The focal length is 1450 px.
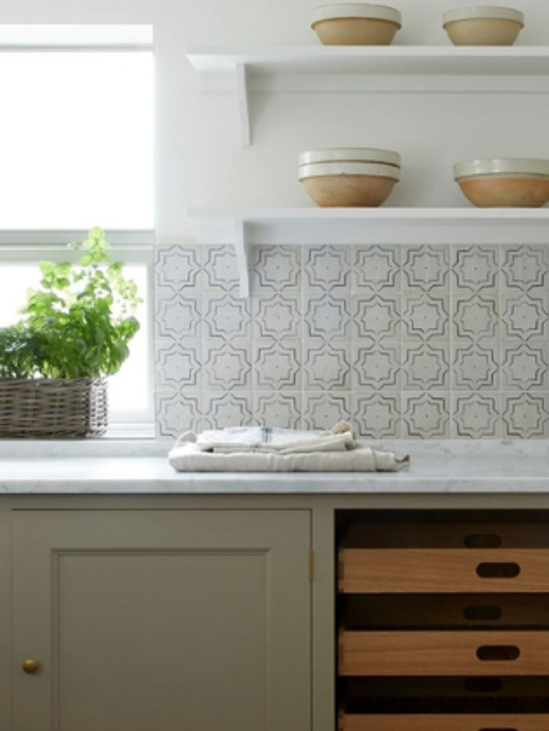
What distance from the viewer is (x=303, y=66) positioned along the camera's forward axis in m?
3.53

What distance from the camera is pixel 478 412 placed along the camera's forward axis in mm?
3599

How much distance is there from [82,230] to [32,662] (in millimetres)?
1279

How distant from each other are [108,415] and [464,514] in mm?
942

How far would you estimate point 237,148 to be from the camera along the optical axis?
12.0ft

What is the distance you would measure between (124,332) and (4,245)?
1.46 ft

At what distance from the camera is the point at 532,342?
359 cm

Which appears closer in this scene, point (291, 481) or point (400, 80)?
point (291, 481)

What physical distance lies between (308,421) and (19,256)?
2.90ft

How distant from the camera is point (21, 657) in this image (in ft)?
9.81

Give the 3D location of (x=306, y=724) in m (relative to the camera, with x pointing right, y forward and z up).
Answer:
(0.07, 2.95, -0.72)

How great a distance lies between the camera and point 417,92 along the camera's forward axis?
360 centimetres

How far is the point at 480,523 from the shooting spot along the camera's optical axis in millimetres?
3370

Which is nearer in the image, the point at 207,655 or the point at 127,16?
the point at 207,655

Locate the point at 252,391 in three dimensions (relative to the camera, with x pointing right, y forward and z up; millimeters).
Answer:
(-52, 3632, -63)

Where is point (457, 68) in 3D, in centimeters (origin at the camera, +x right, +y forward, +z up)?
(45, 351, 73)

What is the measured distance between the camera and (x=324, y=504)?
2933 mm

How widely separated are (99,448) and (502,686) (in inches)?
43.8

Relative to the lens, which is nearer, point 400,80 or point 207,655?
point 207,655

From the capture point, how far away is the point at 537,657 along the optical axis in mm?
2920

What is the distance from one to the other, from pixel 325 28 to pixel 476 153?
51cm
